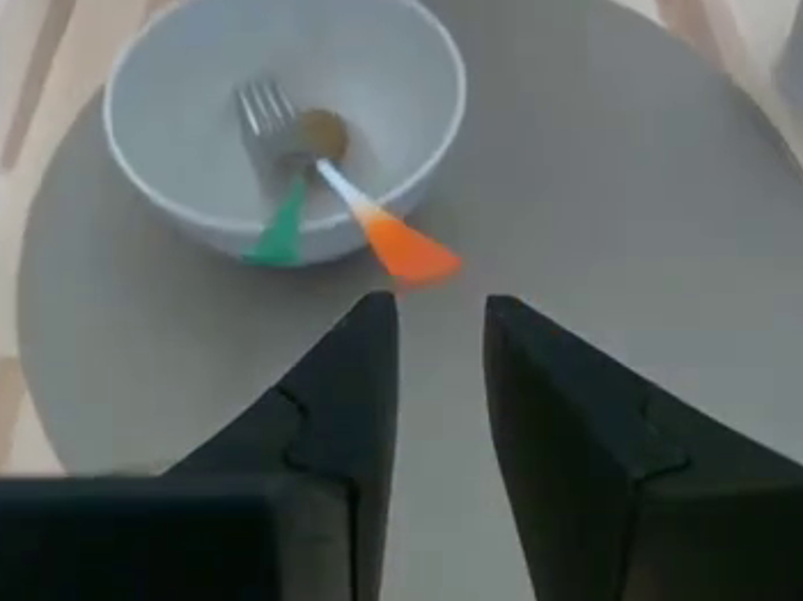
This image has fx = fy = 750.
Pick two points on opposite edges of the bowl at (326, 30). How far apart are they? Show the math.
Actual size ≈ 14.9 cm
Edges: (110, 151), (459, 61)
Size in the image = √((459 - 110)² + (151 - 61)²) = 360 px
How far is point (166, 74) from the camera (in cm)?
33.3
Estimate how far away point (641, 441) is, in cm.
6.4
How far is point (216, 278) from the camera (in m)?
0.331
